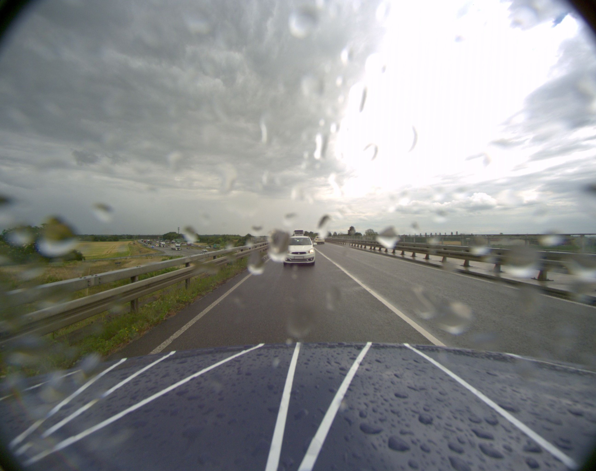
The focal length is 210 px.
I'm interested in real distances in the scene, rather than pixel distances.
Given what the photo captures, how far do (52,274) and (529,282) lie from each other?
261 ft

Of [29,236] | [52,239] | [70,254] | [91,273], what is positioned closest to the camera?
[91,273]

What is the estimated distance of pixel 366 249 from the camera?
2120cm

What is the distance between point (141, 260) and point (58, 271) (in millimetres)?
26522

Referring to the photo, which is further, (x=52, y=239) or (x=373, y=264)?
(x=52, y=239)

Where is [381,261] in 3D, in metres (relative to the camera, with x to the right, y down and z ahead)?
(4.88, 1.41, 12.48)

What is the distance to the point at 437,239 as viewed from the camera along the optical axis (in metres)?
15.4

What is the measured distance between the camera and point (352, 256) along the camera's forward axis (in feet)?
50.5

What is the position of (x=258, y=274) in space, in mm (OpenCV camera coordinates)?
(-1736, 1543, 8894)

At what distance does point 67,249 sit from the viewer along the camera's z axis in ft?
254

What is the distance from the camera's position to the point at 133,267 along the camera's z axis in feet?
206

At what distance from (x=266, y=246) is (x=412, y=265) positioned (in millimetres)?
12046

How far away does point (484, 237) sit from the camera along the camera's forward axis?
449 inches

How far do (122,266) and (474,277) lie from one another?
83.8 metres

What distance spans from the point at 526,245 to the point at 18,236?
115662mm

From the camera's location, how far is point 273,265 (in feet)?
36.7

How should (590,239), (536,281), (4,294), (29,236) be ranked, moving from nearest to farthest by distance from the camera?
1. (536,281)
2. (590,239)
3. (4,294)
4. (29,236)

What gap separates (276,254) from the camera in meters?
18.4

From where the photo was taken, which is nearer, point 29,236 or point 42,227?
point 29,236

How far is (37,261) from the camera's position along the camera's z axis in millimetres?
68267

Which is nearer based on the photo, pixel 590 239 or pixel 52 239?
pixel 590 239

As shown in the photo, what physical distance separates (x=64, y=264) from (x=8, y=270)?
11288 millimetres

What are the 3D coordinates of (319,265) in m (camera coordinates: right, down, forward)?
(1.08, 1.48, 11.20)
